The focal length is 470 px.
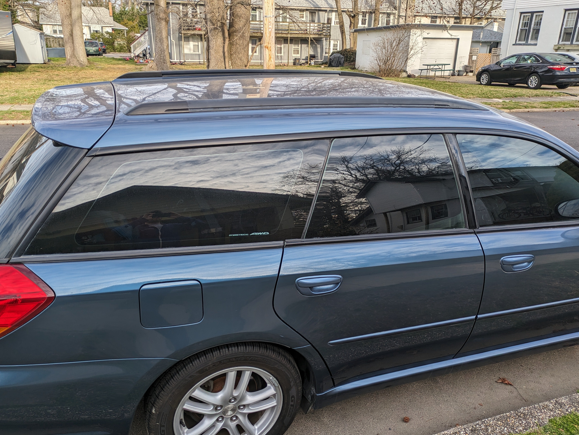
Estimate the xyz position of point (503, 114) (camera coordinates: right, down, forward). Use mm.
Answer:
(1247, -599, 2756)

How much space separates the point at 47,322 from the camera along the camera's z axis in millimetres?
1778

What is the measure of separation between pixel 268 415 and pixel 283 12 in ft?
119

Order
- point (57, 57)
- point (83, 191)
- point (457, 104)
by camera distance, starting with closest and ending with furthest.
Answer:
point (83, 191) → point (457, 104) → point (57, 57)

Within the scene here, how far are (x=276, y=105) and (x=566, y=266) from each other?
70.3 inches

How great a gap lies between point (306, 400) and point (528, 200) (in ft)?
5.26

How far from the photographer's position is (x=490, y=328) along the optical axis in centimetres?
254

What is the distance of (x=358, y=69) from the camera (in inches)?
1274

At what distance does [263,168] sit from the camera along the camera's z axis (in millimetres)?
2069

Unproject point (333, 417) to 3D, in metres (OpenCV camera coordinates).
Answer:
(0.25, 1.12, 2.65)

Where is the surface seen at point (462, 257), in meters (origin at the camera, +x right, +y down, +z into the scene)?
(0.85, 0.20, 2.33)

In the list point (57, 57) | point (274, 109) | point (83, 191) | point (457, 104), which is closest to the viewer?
point (83, 191)

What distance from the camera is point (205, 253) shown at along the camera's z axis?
1961 millimetres

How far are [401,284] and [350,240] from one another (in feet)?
1.09

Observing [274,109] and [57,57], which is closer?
[274,109]

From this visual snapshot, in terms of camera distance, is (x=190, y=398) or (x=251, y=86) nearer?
(x=190, y=398)

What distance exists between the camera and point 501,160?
99.4 inches

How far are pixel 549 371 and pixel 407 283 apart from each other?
156 cm

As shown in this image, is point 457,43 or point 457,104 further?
point 457,43

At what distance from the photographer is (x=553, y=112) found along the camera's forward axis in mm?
14661

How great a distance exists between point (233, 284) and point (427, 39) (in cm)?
2966

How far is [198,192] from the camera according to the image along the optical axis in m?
1.98

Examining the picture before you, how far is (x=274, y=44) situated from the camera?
32.7ft
